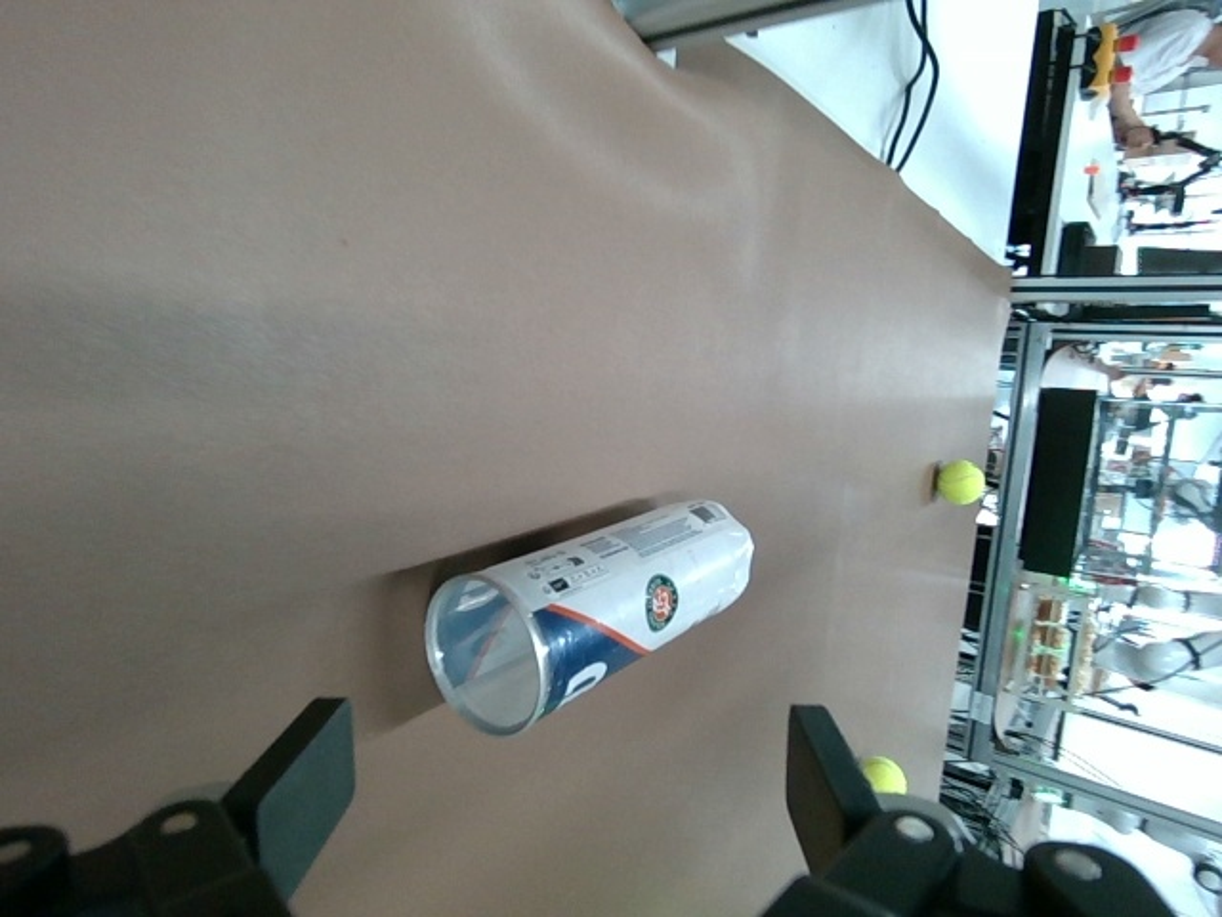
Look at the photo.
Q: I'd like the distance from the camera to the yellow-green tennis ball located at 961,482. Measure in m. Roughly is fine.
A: 1.12 m
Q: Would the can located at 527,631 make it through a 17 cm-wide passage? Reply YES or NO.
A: YES
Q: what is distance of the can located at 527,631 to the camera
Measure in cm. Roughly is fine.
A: 33 cm
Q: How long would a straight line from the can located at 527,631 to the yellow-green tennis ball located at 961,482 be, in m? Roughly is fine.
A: 0.97 m
